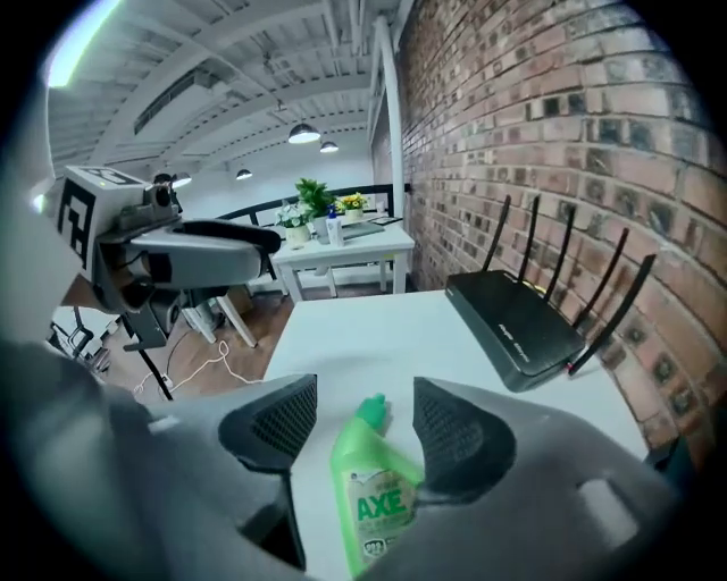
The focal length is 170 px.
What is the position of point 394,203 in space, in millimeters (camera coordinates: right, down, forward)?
(250, -730, 1326)

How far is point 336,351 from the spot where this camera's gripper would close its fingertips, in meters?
0.173

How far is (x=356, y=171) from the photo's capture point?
15.666 ft

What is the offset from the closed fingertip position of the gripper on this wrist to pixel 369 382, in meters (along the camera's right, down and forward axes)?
(0.014, 0.073, 0.112)

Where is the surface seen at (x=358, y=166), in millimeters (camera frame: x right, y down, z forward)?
(-197, -3928, 4685)

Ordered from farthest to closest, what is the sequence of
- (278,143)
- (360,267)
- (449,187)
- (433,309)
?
(278,143) → (360,267) → (449,187) → (433,309)

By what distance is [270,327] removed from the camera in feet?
5.265

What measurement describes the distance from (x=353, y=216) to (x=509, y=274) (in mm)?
912

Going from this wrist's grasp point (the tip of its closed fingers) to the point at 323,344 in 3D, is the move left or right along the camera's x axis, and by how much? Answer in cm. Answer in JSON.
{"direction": "left", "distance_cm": 6.4}

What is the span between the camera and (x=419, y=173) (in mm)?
1091

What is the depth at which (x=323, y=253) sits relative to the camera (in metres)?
0.667

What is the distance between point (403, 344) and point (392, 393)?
8.5 cm

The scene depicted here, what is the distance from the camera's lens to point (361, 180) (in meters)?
4.971

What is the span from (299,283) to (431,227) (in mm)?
887

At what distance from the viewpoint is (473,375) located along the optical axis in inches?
8.11

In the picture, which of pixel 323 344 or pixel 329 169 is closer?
pixel 323 344

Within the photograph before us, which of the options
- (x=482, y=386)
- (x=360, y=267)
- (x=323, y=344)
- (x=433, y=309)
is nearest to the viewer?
(x=482, y=386)

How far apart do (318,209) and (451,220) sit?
650 mm

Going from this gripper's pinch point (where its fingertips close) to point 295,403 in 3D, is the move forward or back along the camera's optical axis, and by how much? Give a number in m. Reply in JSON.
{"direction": "back", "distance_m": 0.034}

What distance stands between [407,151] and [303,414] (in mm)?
1842

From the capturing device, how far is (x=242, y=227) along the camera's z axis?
0.148m

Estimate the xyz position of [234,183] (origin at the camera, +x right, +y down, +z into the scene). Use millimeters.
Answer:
(-4248, -3536, 4257)

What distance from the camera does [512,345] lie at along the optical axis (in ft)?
0.609

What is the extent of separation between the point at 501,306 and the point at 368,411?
0.267 m

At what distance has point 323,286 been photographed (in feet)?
6.374

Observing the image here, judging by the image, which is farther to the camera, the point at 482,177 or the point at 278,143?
the point at 278,143
